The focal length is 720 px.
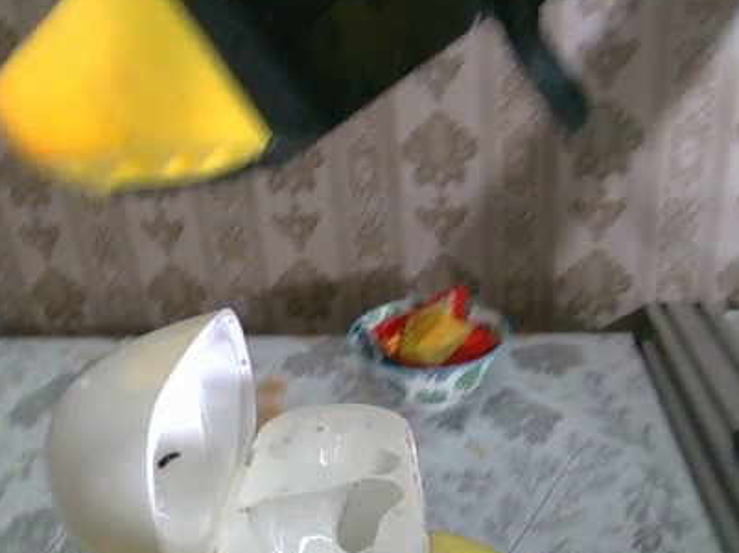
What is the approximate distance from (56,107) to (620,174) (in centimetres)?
58.7

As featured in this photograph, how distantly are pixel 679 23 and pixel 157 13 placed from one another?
54.7 cm

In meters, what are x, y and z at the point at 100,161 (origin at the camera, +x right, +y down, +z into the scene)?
(-0.053, -0.023, 0.140)

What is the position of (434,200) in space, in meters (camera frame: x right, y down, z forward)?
(0.059, -0.070, 0.677)

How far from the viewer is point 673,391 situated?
0.56 m

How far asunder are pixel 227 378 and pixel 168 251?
2.243ft

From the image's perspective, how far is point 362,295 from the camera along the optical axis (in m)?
0.73

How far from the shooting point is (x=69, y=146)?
0.14 meters

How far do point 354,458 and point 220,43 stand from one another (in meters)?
0.12

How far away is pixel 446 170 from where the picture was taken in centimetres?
66.5

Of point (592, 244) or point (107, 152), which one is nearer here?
point (107, 152)

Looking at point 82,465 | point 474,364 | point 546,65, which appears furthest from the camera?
point 474,364

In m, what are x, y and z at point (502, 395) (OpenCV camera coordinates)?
(0.104, 0.094, 0.569)

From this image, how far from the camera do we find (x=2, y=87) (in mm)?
130

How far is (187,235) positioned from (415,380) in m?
0.32

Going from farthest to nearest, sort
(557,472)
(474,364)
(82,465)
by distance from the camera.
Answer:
1. (474,364)
2. (557,472)
3. (82,465)

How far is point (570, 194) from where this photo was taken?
661 mm

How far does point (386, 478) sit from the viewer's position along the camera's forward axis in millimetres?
73

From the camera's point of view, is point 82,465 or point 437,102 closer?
point 82,465

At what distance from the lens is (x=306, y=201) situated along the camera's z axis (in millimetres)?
693

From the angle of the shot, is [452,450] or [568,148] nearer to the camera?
[452,450]

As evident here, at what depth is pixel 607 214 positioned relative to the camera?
0.66 metres

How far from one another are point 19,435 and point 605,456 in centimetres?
45.3
